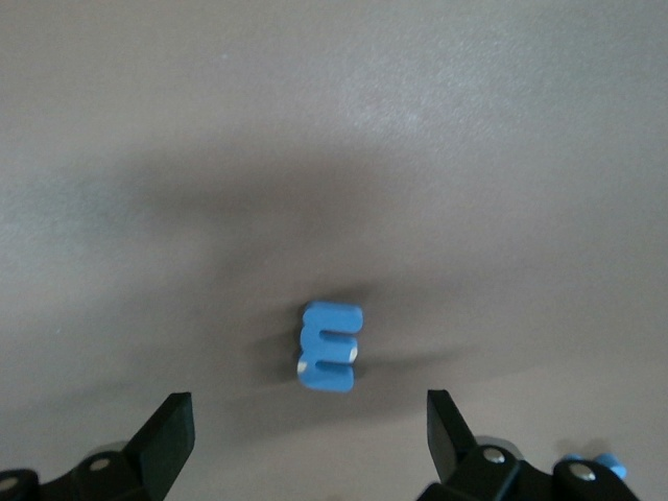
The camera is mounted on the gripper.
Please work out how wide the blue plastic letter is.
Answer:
Roughly 2.3cm
